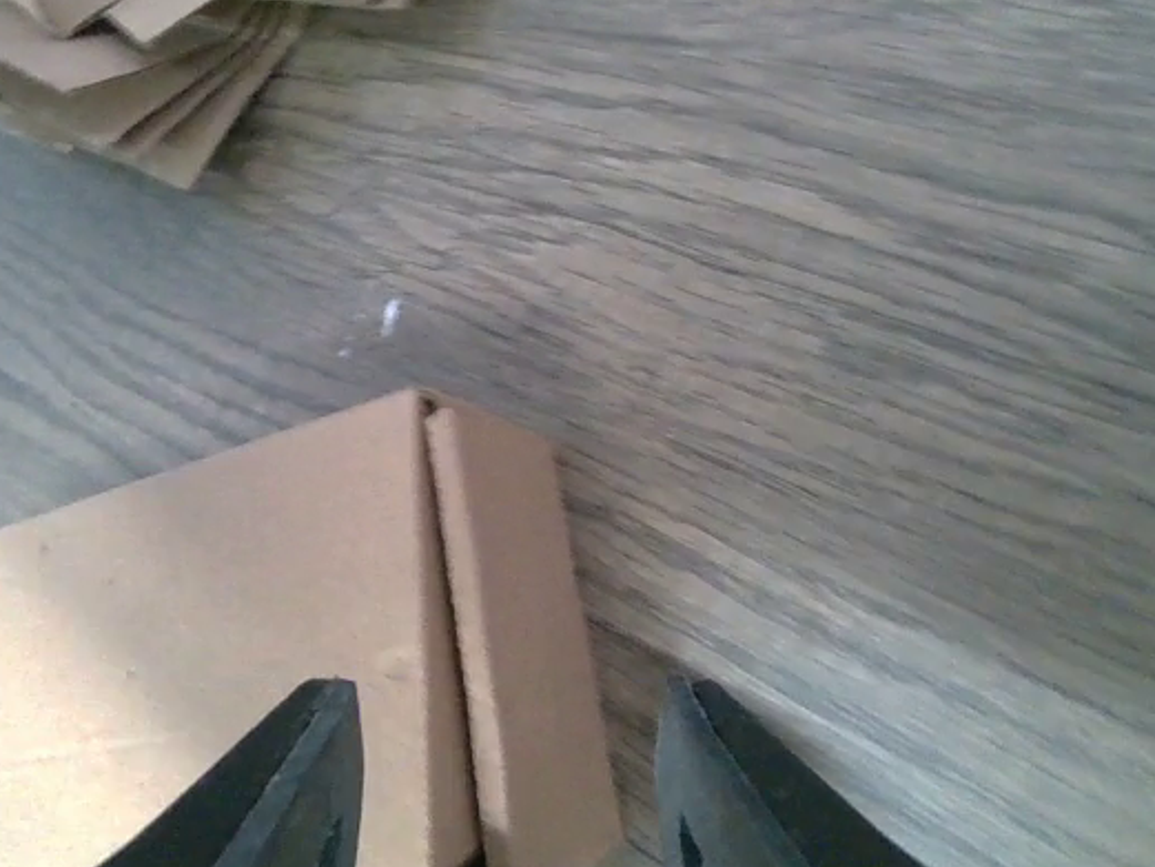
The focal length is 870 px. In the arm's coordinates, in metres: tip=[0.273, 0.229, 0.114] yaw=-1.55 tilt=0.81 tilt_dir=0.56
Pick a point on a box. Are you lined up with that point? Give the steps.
Box: pixel (96, 648)
Spot straight below the gripper: (738, 677)
Error right in the image ≈ -0.131 m
Error up in the image ≈ 0.005 m
Image right, in the arm's axes = (cos(yaw), sin(yaw)) = (cos(-1.55), sin(-1.55)) = (0.021, -1.000)
Image up, in the arm's axes = (-sin(yaw), cos(yaw)) = (1.000, 0.021)
Move = error right · image right + error up · image up = -0.131 · (0.021, -1.000) + 0.005 · (1.000, 0.021) = (0.002, 0.131) m
New position = tip + move = (0.273, 0.229) + (0.002, 0.131) = (0.275, 0.360) m
Length of the move = √(0.002² + 0.131²) = 0.131 m
Lined up (within 0.02 m)? 0.131 ≥ 0.02, so no
